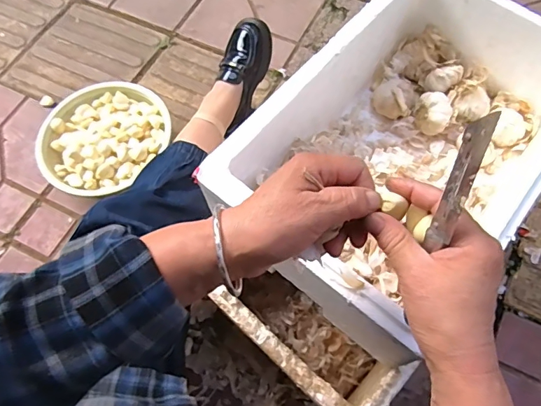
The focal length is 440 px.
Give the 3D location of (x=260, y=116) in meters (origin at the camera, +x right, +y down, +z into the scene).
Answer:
(-0.011, -0.094, 0.473)

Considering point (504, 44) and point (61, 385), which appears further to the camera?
point (504, 44)

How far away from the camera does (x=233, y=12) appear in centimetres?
112.0

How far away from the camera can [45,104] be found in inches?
41.28

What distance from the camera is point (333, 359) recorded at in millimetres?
686

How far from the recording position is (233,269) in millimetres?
279

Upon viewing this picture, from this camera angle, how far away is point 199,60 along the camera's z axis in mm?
1069

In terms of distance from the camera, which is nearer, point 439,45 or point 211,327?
point 439,45

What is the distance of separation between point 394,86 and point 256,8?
64.4cm

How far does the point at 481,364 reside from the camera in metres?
0.248

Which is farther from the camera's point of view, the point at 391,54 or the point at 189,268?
the point at 391,54

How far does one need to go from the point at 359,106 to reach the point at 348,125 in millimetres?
42

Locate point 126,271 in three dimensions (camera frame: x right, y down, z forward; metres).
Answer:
(-0.085, 0.041, 0.266)

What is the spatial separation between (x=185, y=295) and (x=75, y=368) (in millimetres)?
76

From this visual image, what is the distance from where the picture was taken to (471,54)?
1.999 ft

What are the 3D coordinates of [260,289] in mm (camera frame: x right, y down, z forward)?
(-15, 145, 731)

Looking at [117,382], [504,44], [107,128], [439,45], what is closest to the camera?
[117,382]

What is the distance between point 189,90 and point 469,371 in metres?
0.917

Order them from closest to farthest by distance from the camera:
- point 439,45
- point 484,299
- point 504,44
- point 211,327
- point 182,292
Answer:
point 484,299
point 182,292
point 504,44
point 439,45
point 211,327

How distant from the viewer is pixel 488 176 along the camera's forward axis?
0.587m

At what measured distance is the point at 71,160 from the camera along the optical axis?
874 mm

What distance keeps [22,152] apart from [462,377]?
40.21 inches

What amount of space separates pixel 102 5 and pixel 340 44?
2.922ft
